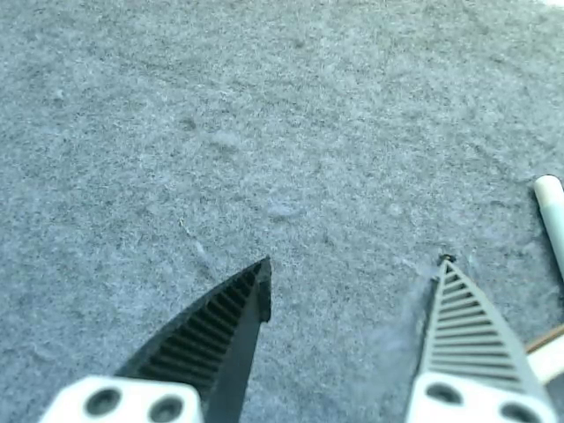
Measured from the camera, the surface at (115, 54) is 0.21 m away.
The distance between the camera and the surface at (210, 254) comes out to 0.18 m.
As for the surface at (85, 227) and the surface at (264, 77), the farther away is the surface at (264, 77).
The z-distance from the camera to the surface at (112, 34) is 0.22 m.
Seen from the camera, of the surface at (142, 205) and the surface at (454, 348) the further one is the surface at (142, 205).
